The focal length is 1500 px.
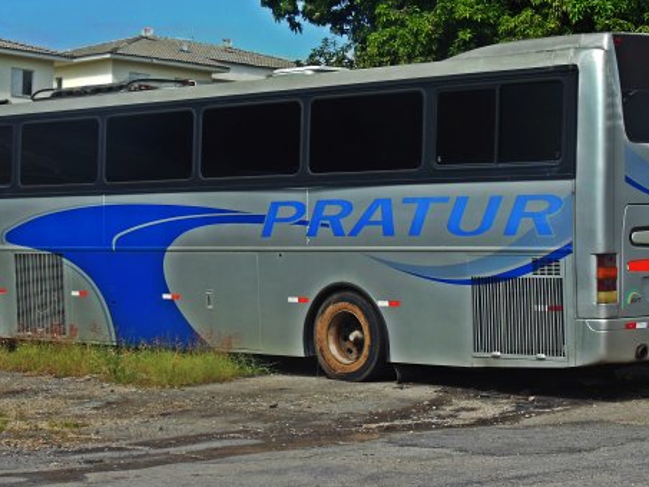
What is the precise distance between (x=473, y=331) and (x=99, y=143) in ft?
20.5

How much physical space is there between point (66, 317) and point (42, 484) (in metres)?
9.85

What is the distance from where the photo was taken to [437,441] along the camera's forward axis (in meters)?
11.6

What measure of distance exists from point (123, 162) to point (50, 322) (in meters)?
2.55

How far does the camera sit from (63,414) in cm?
1382

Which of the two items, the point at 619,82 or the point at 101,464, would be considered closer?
the point at 101,464

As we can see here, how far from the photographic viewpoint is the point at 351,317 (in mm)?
16461

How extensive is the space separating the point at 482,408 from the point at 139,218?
5.94 metres

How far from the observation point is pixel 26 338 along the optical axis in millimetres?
20040

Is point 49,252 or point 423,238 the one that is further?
point 49,252

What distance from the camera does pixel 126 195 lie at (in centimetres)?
1857

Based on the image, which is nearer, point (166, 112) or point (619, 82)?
point (619, 82)

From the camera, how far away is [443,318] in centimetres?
1540

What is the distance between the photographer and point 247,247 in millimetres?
17338

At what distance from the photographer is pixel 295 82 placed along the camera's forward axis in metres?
16.9

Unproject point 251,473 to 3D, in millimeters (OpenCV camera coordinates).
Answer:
(-497, 1566, 10159)

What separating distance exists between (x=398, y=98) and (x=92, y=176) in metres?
4.93

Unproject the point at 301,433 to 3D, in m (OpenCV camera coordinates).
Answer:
(-0.19, 1.61, 12.65)

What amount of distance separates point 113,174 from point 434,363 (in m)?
5.41

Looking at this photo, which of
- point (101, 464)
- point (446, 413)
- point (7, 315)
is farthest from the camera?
point (7, 315)

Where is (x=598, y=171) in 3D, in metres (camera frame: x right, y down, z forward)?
(2.58, -0.68, 14.12)

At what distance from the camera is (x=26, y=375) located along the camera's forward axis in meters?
17.3

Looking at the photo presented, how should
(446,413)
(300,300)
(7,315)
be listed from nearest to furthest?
(446,413)
(300,300)
(7,315)
